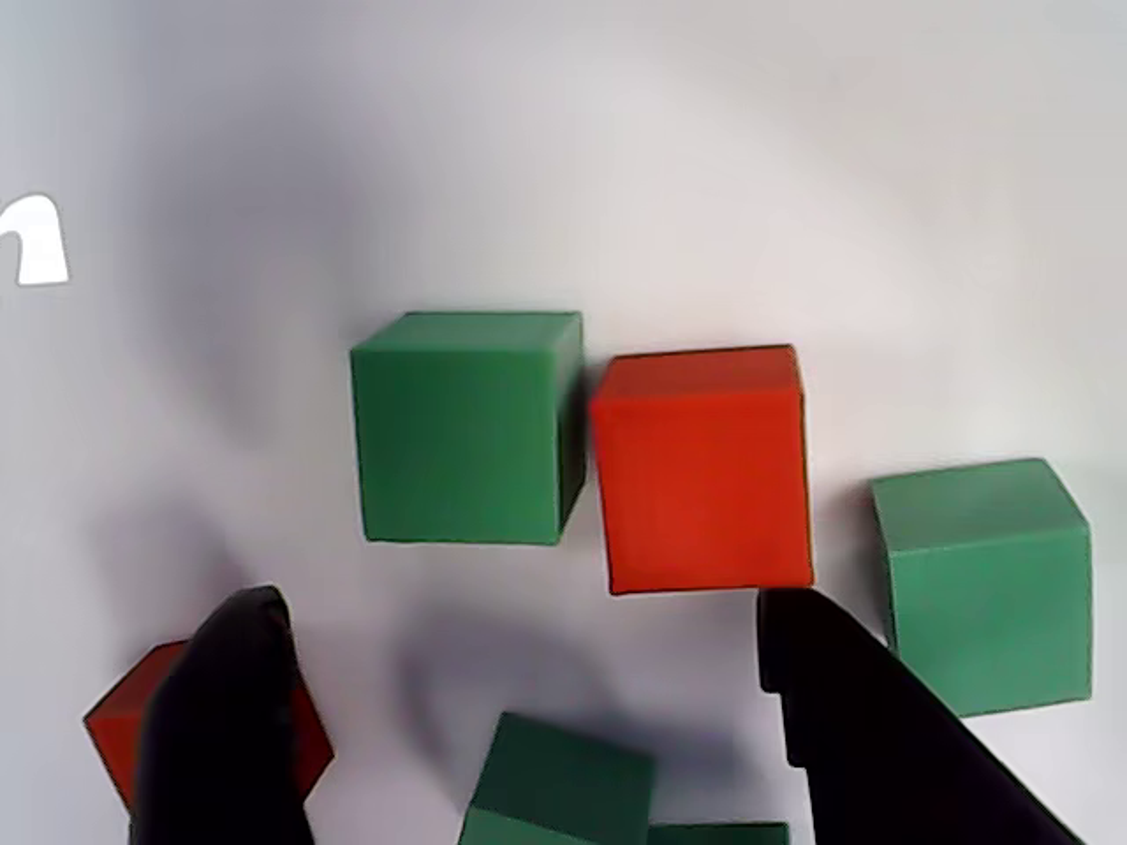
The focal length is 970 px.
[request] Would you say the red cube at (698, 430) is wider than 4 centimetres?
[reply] No.
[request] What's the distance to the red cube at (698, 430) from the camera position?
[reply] 9.5 centimetres.
